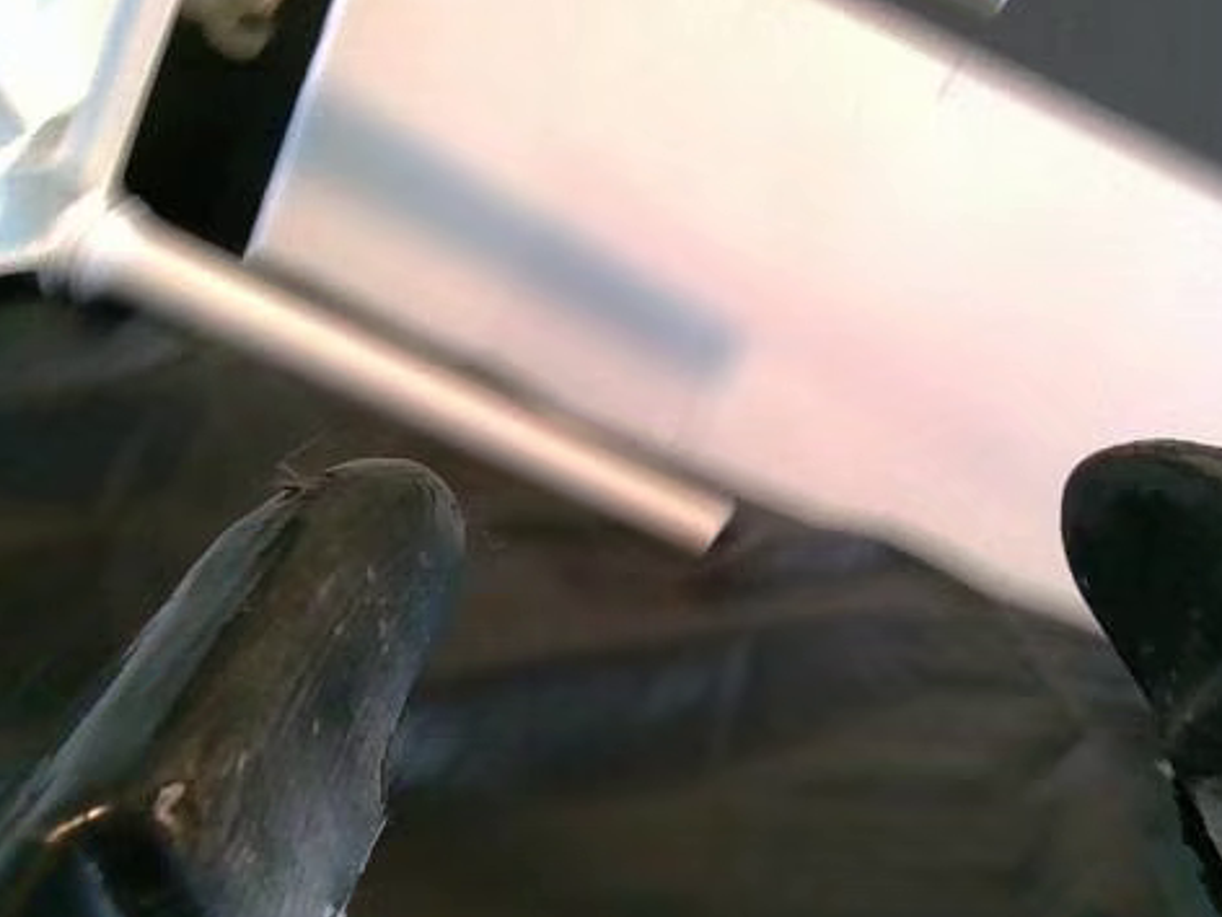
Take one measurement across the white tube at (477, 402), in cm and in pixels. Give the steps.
Actual size: about 34.0 cm
Endpoints: (58, 230), (731, 507)
Apparent size = sqrt((731 - 58)^2 + (507 - 230)^2) = 728 px
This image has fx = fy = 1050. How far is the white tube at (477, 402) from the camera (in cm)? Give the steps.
Distance = focal length * actual size / apparent size = 1050 * 34.0 / 728 = 49.0 cm
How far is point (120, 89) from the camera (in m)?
0.472
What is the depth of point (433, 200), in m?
0.697
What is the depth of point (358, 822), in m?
0.076
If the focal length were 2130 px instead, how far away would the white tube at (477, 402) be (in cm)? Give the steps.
Distance = focal length * actual size / apparent size = 2130 * 34.0 / 728 = 99.5 cm
